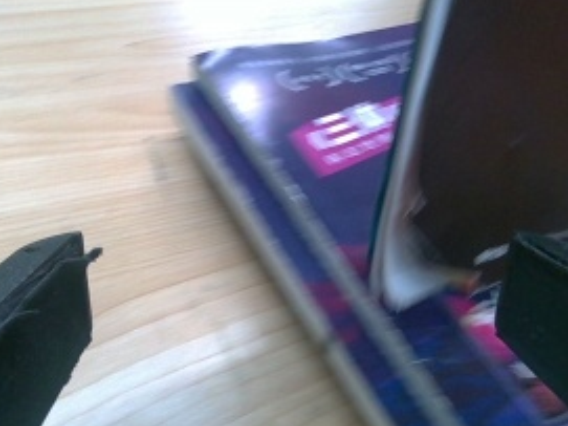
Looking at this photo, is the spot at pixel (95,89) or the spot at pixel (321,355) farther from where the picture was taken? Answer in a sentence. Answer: That would be the spot at pixel (95,89).
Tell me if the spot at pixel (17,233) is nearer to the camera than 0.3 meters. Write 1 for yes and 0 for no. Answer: 1
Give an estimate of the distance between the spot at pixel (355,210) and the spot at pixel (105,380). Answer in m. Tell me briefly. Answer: Around 0.100 meters.
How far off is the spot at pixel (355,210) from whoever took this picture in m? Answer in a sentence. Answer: That's 0.161 meters.
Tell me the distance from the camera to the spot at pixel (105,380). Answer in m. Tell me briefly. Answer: Looks like 0.140 meters.
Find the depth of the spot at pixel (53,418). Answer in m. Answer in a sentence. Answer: I'd say 0.130 meters.
